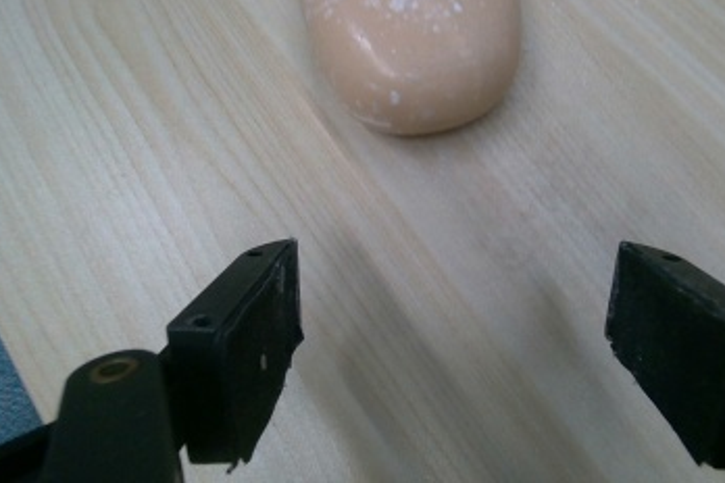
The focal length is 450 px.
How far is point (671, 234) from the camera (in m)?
0.124
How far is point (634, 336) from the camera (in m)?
0.083
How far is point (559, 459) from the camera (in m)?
0.113
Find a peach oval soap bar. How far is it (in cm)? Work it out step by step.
Location: (413, 53)
Edges: (315, 59), (517, 59)
Apparent size = 517 - 315 = 202 px
Actual size: about 5.2 cm
Depth = focal length * actual size / apparent size = 450 * 5.2 / 202 = 11.6 cm
